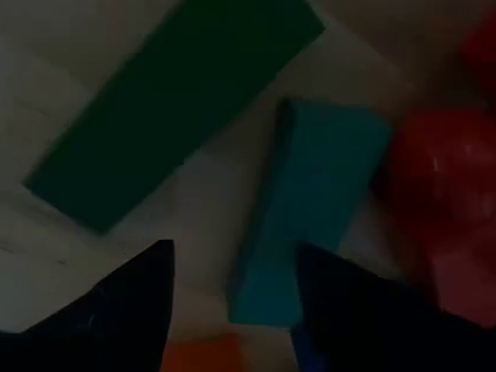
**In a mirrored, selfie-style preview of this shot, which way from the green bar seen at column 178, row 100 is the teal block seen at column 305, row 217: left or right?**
left

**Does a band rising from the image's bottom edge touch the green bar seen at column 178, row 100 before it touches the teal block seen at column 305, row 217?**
no

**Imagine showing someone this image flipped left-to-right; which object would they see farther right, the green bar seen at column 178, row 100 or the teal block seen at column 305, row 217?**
the green bar

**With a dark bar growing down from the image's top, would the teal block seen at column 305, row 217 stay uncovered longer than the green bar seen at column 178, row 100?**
yes

